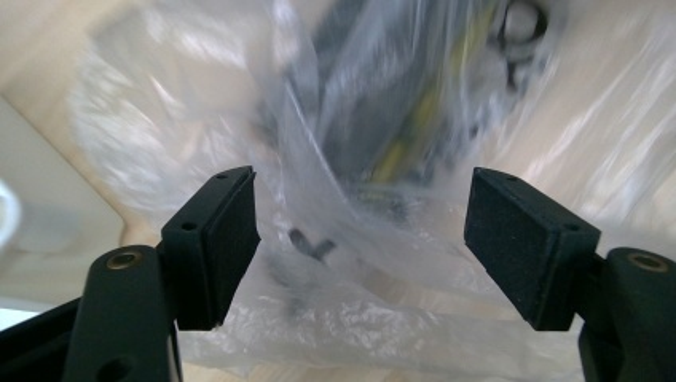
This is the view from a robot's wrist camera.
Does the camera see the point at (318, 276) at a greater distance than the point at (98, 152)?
nope
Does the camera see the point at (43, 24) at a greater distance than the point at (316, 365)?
yep
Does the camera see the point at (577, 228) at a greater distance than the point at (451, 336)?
nope
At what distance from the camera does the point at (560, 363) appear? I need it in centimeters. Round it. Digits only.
15
